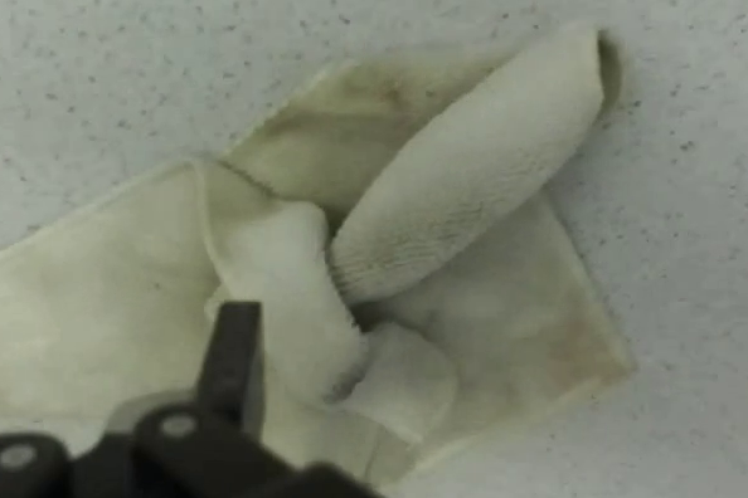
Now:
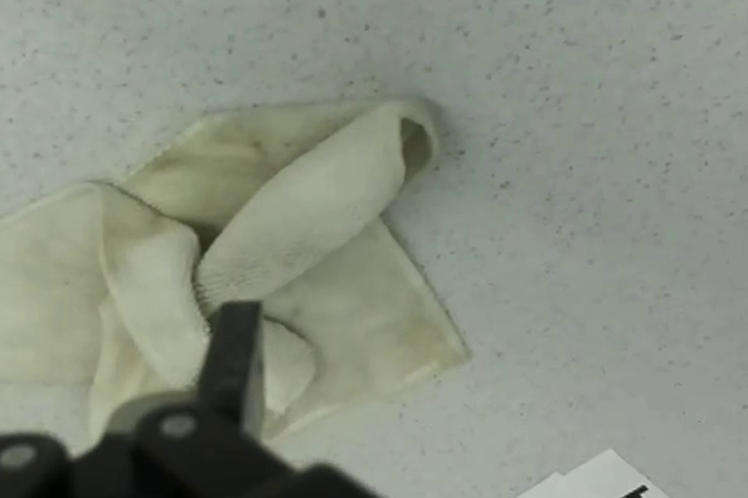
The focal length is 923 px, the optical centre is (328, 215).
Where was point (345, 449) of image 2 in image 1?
[482, 493]
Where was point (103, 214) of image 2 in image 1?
[206, 195]
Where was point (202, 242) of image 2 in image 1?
[330, 220]
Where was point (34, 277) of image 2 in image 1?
[118, 282]
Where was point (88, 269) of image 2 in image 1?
[183, 270]
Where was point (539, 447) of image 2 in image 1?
[712, 483]
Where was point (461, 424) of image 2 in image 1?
[621, 457]
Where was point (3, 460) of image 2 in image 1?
on the gripper
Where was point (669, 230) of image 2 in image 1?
out of view
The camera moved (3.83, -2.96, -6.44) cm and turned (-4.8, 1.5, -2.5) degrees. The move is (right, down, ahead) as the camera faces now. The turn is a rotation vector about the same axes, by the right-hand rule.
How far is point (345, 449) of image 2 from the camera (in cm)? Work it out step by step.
In image 1: (482, 493)
Lens distortion: small
With the camera's turn undone = (482, 493) rotated by (4.8, -1.5, 2.5) degrees = (444, 415)
Disparity in x = 444 - 345 = 99 px
Pixels from centre = 444 - 328 = 116 px
Depth = (focal length * move right - pixels from centre * move ahead) / disparity = (923 * 3.83 - 116 * (-6.44)) / 99 = (3535.09 - (-747.04)) / 99 = 4282.13 / 99 = 43.3 cm
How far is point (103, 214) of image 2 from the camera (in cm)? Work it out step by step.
In image 1: (206, 195)
Lens distortion: small
With the camera's turn undone = (206, 195) rotated by (4.8, -1.5, 2.5) degrees = (183, 111)
Disparity in y = 111 - 214 = -103 px
Pixels from centre = 111 - 215 = -104 px
Depth = (focal length * move down - pixels from centre * move ahead) / disparity = (923 * (-2.96) - (-104) * (-6.44)) / (-103) = (-2732.08 - 669.76) / (-103) = -3401.84 / (-103) = 33.0 cm
